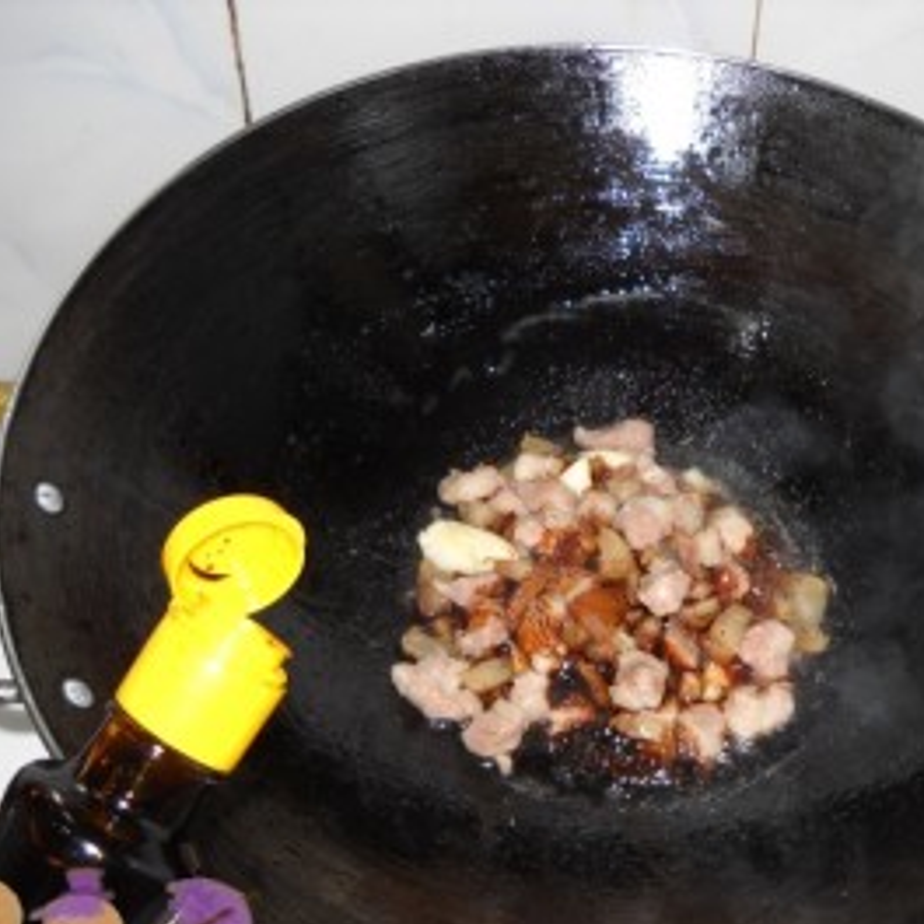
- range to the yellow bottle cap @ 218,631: 56.3 centimetres
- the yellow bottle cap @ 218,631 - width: 3.2 centimetres
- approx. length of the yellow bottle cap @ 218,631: 6.5 centimetres
